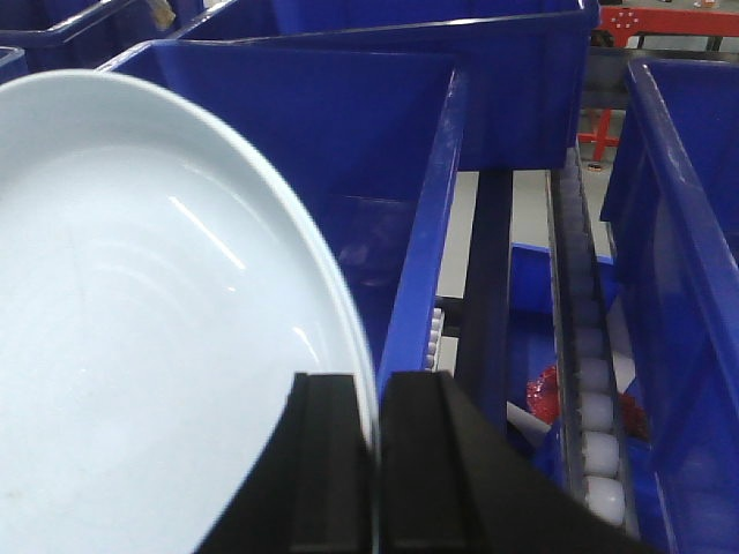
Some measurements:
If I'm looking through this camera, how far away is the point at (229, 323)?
154 mm.
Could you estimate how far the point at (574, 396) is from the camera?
467 mm.
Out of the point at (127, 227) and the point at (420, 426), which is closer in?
The point at (420, 426).
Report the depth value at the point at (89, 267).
167 mm.
